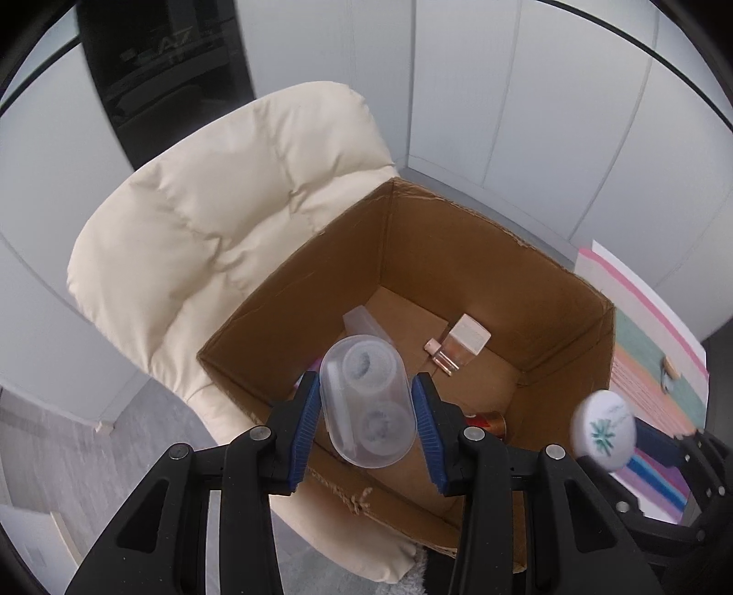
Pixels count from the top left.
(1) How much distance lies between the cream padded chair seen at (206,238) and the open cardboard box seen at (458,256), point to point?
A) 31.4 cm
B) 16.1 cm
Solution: A
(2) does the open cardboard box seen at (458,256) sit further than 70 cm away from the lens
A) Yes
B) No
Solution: B
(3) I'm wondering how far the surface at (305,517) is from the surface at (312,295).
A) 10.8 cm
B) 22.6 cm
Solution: B
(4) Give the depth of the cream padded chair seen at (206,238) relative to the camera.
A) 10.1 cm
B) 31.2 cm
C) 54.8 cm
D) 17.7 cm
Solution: B
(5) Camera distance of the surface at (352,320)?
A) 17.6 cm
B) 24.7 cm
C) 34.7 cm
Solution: C
